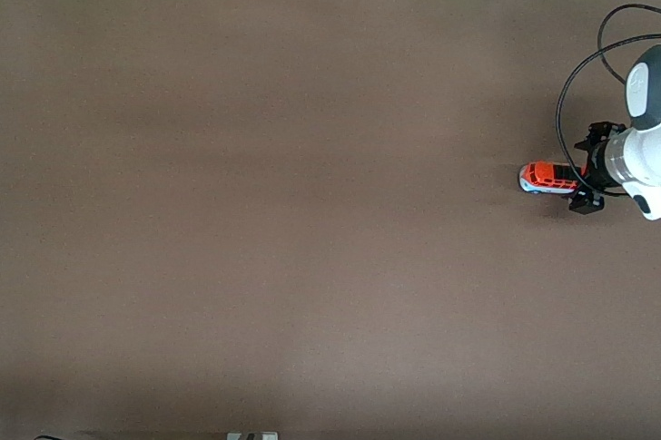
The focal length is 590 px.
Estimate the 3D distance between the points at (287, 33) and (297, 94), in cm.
13.7
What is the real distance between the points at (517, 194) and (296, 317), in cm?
47.1
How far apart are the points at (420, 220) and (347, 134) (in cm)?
21.2
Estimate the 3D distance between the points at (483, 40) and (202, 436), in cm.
91.9
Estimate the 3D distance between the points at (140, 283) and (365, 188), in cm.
44.3
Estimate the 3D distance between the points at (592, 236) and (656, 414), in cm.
30.5
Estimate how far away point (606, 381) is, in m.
0.99
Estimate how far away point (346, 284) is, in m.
1.04
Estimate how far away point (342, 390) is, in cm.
99.2
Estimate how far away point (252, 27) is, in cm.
120.9
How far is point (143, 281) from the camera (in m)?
1.04
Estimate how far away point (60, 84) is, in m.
1.17
